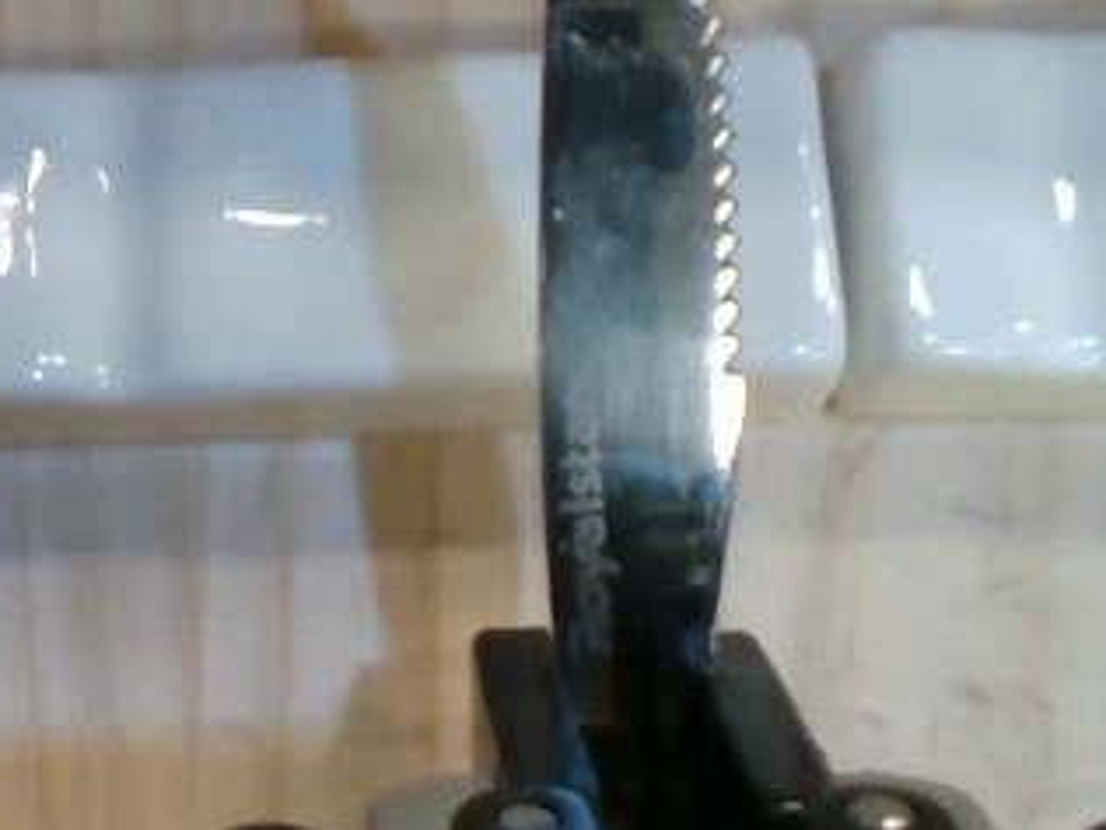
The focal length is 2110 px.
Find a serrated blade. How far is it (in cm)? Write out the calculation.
Position in the image: (638, 281)
Opposite edges: (542, 212), (728, 206)
Span in pixels = √((728 - 542)² + (212 - 206)²) = 186 px
Actual span ≈ 1.5 cm
Depth = focal length × actual span / span in pixels = 2110 × 1.5 / 186 = 17.0 cm
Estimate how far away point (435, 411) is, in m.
0.25
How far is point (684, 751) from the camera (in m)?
0.17
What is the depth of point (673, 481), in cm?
17.2
